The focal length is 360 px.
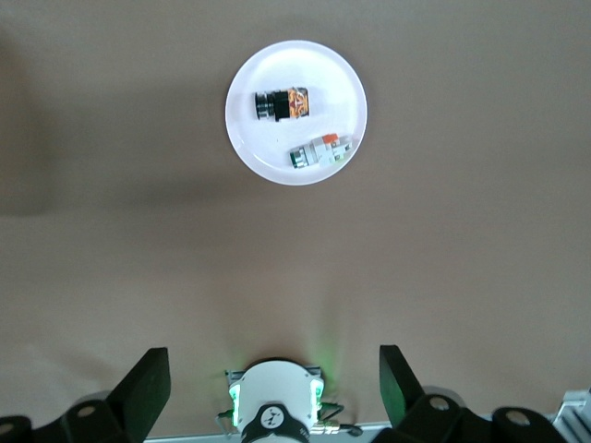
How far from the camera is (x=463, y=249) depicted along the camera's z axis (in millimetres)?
585

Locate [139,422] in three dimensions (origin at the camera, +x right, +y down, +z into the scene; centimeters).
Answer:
(-5.4, 6.8, 12.1)

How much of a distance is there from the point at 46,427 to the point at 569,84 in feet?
2.02

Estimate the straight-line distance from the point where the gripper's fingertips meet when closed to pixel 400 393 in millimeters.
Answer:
65

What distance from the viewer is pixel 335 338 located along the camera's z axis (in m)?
0.67

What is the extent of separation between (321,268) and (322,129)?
0.751 ft

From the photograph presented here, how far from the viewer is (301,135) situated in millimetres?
487

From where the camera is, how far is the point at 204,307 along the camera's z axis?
2.049ft

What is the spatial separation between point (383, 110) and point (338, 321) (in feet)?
1.23

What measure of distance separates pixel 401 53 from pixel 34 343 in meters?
0.78

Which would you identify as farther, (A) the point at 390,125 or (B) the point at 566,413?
(B) the point at 566,413

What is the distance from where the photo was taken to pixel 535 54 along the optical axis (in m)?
0.45

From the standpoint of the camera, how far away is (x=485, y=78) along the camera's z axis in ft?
1.52

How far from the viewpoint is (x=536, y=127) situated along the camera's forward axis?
49.5 cm

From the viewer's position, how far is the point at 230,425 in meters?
0.78

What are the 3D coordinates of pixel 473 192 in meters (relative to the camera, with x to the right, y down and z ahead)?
(0.266, -0.046, 0.538)

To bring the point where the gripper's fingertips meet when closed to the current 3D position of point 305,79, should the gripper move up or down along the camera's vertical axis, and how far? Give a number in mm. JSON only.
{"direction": "up", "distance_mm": 242}

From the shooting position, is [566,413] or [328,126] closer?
[328,126]

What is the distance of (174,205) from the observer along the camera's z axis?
1.746 ft

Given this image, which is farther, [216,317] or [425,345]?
[425,345]

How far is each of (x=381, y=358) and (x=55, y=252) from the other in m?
0.59

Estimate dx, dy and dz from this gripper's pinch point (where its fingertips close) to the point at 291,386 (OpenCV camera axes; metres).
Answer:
(-0.001, 0.241, 0.492)

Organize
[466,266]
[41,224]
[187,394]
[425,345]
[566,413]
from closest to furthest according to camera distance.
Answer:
1. [41,224]
2. [466,266]
3. [425,345]
4. [187,394]
5. [566,413]

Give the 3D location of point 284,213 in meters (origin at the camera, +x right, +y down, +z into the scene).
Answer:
(-0.020, -0.014, 0.545)

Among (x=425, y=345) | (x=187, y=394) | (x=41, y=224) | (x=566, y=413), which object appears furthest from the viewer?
(x=566, y=413)

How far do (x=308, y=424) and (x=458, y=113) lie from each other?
1.836ft

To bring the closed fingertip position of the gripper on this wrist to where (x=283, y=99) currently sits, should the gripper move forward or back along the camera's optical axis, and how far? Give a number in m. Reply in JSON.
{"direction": "forward", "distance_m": 0.275}
